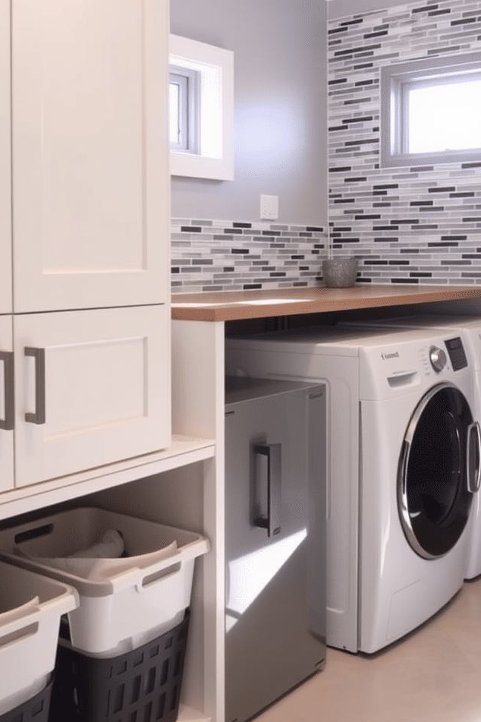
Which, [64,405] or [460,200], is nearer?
[64,405]

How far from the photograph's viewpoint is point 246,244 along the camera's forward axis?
3366 mm

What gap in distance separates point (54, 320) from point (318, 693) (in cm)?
125

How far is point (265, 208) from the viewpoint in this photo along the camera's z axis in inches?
136

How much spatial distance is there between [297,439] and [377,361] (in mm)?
313

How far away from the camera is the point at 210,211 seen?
10.4 feet

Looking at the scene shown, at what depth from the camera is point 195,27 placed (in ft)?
9.99

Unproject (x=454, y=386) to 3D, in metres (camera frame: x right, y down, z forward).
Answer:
(0.65, 0.08, 2.69)

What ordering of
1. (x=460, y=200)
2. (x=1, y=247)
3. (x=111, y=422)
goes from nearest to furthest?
(x=1, y=247) → (x=111, y=422) → (x=460, y=200)

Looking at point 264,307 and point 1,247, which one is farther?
point 264,307

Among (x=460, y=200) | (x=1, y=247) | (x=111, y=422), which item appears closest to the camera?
(x=1, y=247)

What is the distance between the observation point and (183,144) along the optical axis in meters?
3.07

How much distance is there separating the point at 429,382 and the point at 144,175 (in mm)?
1164

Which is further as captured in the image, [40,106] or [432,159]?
[432,159]

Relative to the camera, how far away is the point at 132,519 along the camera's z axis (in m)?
2.10

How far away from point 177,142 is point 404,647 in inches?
70.7

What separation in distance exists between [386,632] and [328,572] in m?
0.22

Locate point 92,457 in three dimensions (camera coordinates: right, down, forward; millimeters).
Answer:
(-288, 186, 1700)

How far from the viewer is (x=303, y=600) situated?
2.29 metres

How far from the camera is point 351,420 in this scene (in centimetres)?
237

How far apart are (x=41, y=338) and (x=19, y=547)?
0.74m

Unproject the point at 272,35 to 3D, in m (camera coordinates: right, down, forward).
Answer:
(0.13, -1.31, 3.44)

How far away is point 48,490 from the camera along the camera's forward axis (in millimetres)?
1594
